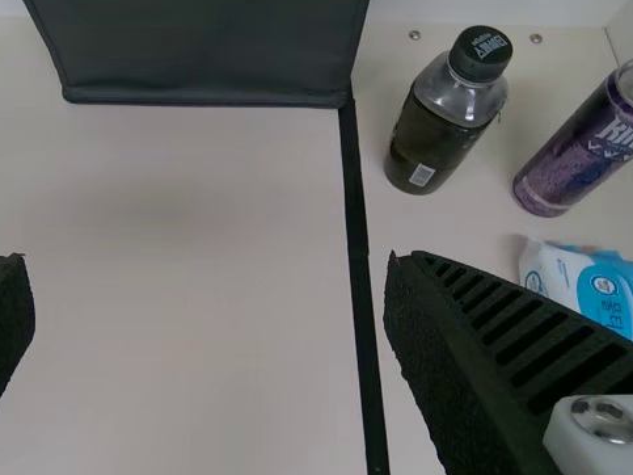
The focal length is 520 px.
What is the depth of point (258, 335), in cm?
44.2
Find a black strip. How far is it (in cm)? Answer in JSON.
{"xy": [351, 163], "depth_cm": 51.7}
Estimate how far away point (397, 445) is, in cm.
40.5
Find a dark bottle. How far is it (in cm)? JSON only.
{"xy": [459, 93], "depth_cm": 38.7}
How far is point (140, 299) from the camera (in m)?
0.456
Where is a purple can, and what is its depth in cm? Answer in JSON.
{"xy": [619, 122], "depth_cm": 37.2}
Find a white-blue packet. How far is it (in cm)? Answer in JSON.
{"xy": [595, 284], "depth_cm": 40.4}
